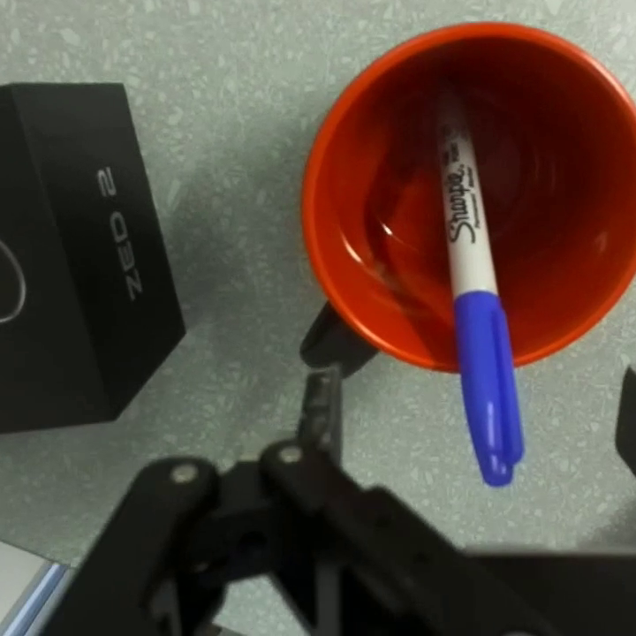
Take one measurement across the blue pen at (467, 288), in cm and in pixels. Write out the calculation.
Real size ≈ 1.2 cm
Endpoints: (452, 291), (495, 285)
Apparent size = sqrt((495 - 452)^2 + (291 - 285)^2) = 43 px
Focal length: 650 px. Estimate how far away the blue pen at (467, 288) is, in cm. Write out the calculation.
Depth = focal length * real size / apparent size = 650 * 1.2 / 43 = 18.1 cm
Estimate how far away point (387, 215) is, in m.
0.24
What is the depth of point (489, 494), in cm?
29.4
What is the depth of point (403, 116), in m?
0.23
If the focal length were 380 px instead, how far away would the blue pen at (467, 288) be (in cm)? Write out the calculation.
Depth = focal length * real size / apparent size = 380 * 1.2 / 43 = 10.6 cm
